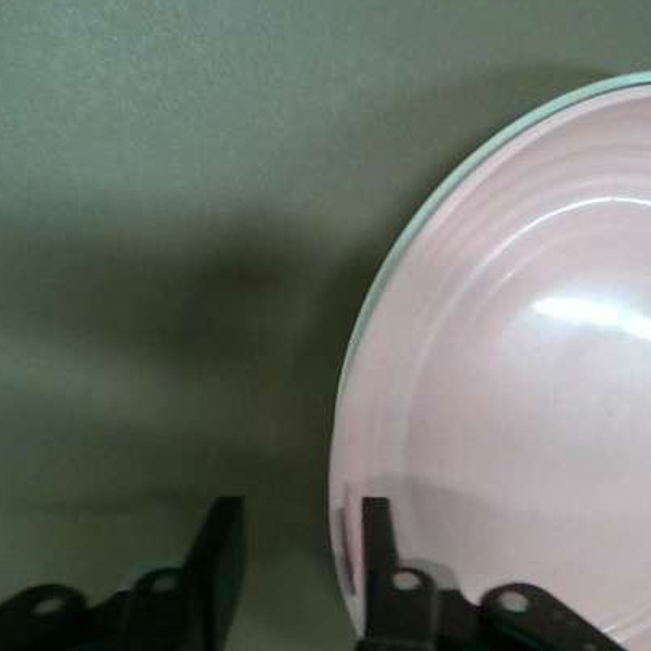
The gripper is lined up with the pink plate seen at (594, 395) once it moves 9 cm right and 3 cm up.
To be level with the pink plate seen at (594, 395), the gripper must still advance 3 cm.
